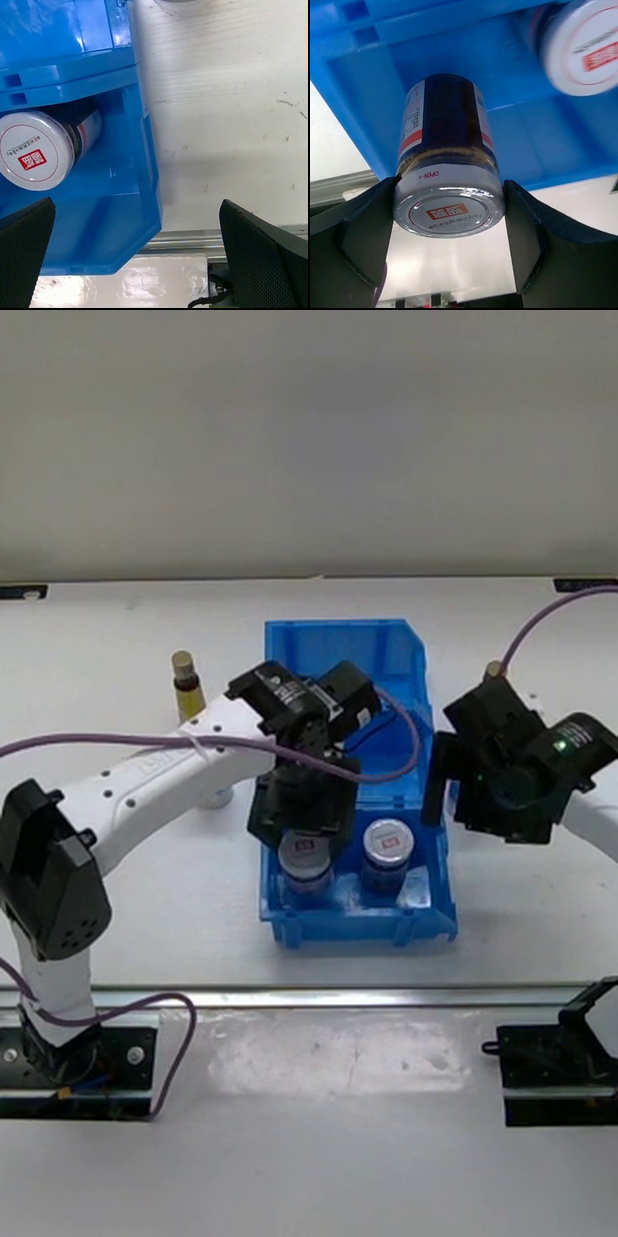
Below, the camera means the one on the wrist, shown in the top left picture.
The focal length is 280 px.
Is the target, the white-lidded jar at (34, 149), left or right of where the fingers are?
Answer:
For the white-lidded jar at (34, 149), it's left.
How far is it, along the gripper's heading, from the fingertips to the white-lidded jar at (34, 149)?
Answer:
Roughly 0.06 m ahead of the tips.
